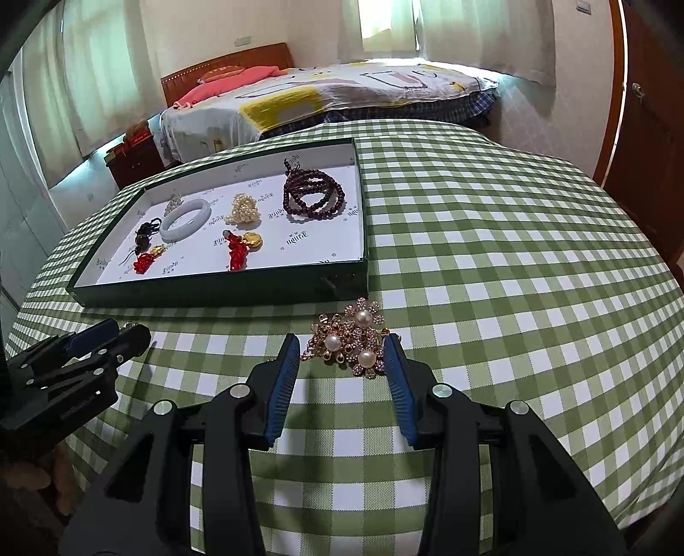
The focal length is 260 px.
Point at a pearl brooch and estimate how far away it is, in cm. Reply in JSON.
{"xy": [351, 338], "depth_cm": 13.7}
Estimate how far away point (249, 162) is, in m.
0.300
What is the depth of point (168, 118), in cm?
135.4
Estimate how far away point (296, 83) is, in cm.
73.2
